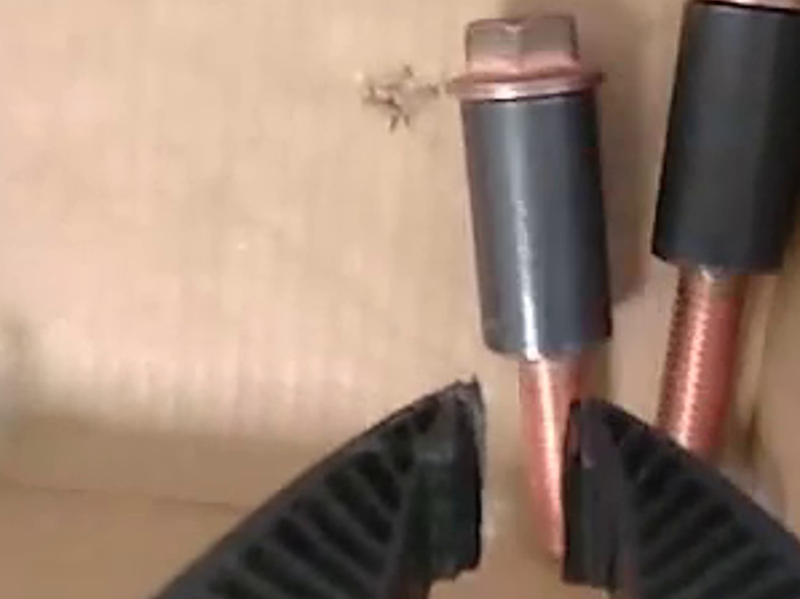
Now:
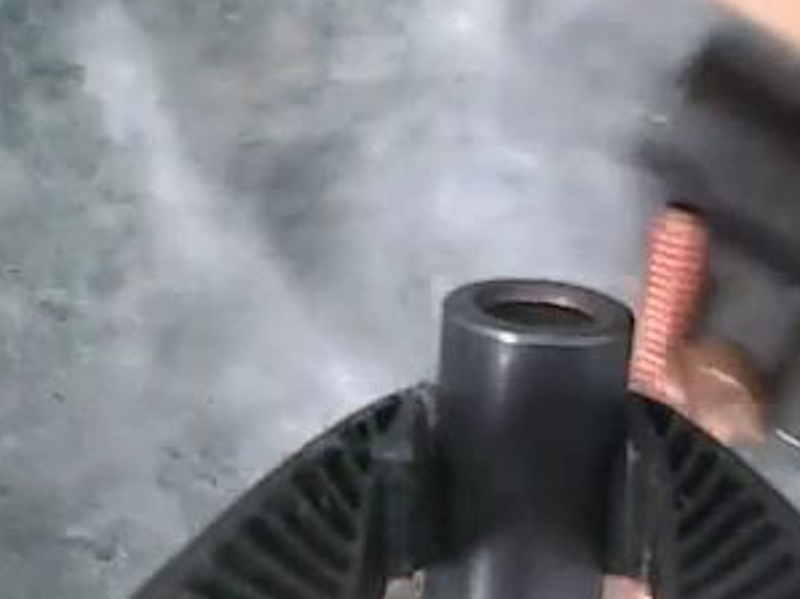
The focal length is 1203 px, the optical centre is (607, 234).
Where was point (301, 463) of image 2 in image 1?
on the gripper
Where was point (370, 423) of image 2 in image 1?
on the gripper
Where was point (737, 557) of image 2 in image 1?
on the gripper
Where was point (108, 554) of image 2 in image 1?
out of view
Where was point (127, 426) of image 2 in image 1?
out of view
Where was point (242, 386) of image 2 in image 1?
out of view
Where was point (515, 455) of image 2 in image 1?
out of view
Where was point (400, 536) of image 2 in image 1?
on the gripper
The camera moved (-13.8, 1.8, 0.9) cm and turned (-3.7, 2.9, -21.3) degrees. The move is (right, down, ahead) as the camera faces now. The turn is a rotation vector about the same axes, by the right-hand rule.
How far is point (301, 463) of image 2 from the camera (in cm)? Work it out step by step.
Same point in image 1: it moves with the camera, so can't triangulate
Depth by eye ≈ 11.1 cm
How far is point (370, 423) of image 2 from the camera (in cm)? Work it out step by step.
Same point in image 1: it moves with the camera, so can't triangulate
Depth by eye ≈ 11.7 cm
